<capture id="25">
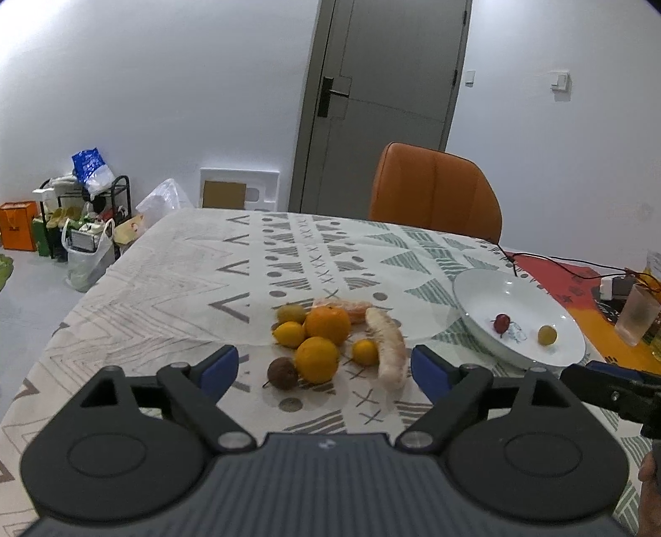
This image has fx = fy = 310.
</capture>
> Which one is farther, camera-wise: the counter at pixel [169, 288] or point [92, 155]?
Of the pair the counter at pixel [169, 288] and point [92, 155], the one farther out is point [92, 155].
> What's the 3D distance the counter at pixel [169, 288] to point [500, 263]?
The counter at pixel [169, 288] and point [500, 263] sit about 22.2 inches from each other.
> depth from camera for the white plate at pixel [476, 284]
From where the picture was taken, the white plate at pixel [476, 284] is about 15.5 inches away.
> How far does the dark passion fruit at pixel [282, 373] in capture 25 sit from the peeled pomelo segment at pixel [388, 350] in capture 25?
From the peeled pomelo segment at pixel [388, 350] in capture 25 to the dark passion fruit at pixel [282, 373] in capture 25 it is 3.6 inches.
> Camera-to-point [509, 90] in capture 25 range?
The z-distance from the camera to point [509, 90] in capture 25 is 43.6 inches.
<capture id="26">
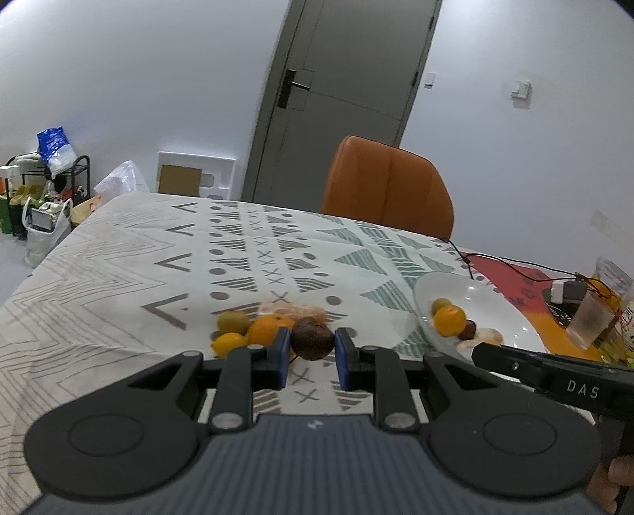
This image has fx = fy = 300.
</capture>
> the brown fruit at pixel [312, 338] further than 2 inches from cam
yes
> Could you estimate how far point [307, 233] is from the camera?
The distance from the camera to point [307, 233] comes out to 18.0 inches.
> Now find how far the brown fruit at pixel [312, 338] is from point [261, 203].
A straight line from point [261, 203] to the brown fruit at pixel [312, 338] would be 65.0 inches long.
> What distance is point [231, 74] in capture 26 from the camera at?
Seen from the camera, point [231, 74] in capture 26 lies at a depth of 50.5 inches.
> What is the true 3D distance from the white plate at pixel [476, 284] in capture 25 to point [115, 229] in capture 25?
The real-world distance between the white plate at pixel [476, 284] in capture 25 and point [115, 229] in capture 25 is approximately 65.6 inches.
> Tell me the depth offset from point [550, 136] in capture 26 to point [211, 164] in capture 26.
The difference in camera distance, point [211, 164] in capture 26 minus point [550, 136] in capture 26, is 30.5 inches.
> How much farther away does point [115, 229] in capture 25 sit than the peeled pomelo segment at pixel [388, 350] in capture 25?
Point [115, 229] in capture 25 is farther from the camera than the peeled pomelo segment at pixel [388, 350] in capture 25 by 43.2 inches.
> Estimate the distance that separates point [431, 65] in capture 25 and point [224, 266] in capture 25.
The distance of point [431, 65] in capture 25 from point [224, 266] in capture 25 is about 68.8 inches.
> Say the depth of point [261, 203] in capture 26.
Point [261, 203] in capture 26 sits 67.3 inches from the camera.
